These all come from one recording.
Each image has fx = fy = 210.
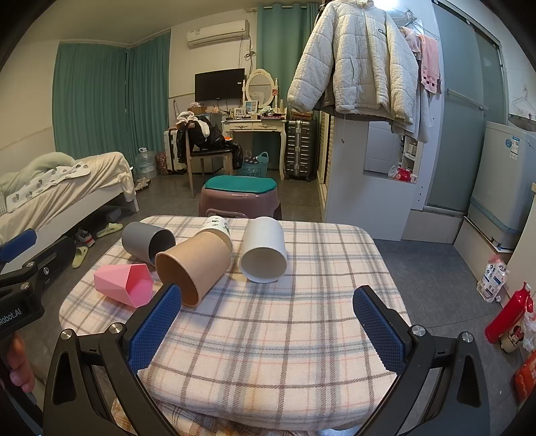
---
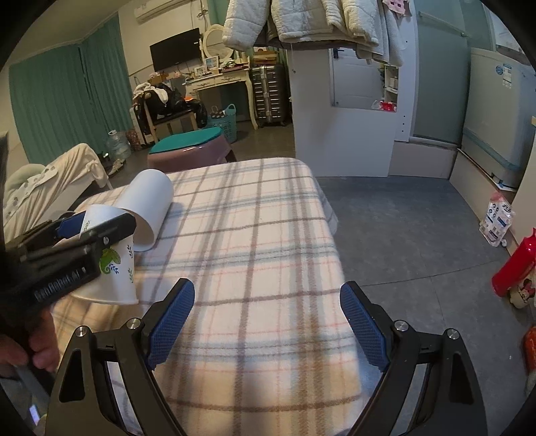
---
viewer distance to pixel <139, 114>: 55.2 inches
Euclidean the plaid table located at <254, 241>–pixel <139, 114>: 76.1 inches
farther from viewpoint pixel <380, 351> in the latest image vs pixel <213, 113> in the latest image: Pixel <213, 113> in the latest image
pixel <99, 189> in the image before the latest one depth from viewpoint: 46.9 inches
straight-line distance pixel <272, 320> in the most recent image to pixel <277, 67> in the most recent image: 89.5 inches
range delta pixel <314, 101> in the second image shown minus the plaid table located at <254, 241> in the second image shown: 27.6 inches
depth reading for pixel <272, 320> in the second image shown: 6.0 inches
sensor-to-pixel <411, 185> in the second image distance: 43.3 inches
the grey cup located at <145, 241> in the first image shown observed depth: 12.1 inches
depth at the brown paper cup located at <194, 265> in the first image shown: 9.8 inches
